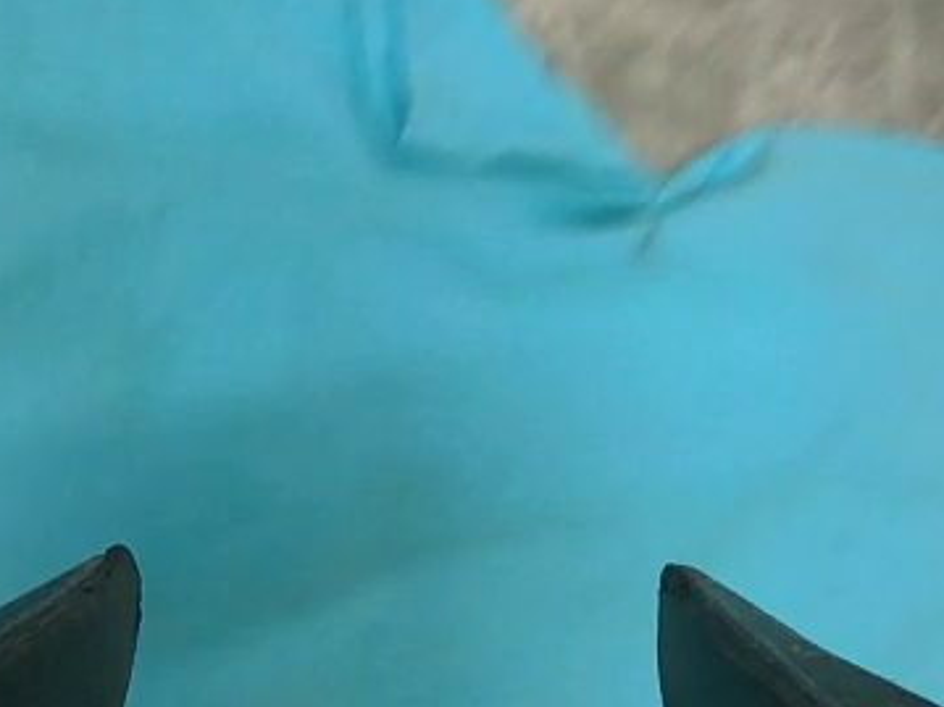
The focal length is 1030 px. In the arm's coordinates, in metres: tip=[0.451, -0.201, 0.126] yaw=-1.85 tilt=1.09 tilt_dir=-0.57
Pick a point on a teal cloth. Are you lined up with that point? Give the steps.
Teal cloth: pixel (151, 206)
Going straight down, the gripper lands at: (209, 588)
Gap right in the image ≈ -0.019 m
Gap up in the image ≈ 0.085 m
Image right, in the arm's axes = (cos(yaw), sin(yaw)) = (cos(-1.85), sin(-1.85)) = (-0.276, -0.961)
Image up, in the arm's axes = (-sin(yaw), cos(yaw)) = (0.961, -0.276)
Move = gap right × image right + gap up × image up = -0.019 × (-0.276, -0.961) + 0.085 × (0.961, -0.276) = (0.087, -0.005) m
Goal = tip + move = (0.451, -0.201) + (0.087, -0.005) = (0.538, -0.206) m
Length of the move = √(0.087² + (-0.005)²) = 0.087 m
Lined up (within 0.02 m)? 0.087 ≥ 0.02, so no
